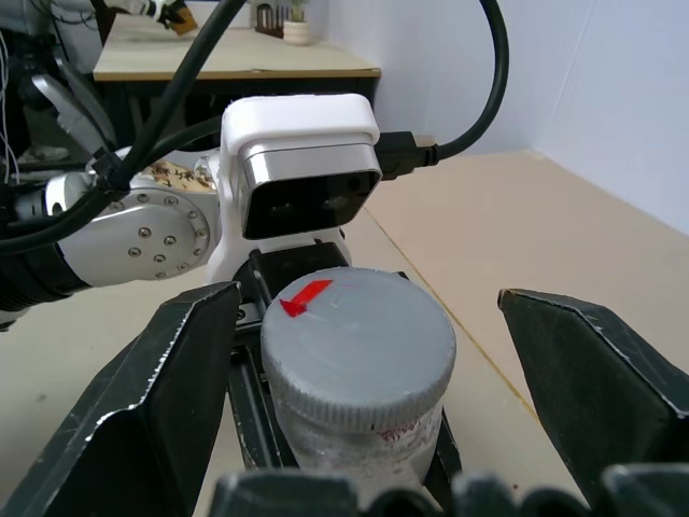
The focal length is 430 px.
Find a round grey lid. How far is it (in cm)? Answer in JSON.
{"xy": [362, 329], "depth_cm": 9.7}
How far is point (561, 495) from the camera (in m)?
0.044
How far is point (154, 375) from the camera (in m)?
0.061
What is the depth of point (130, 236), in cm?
19.2
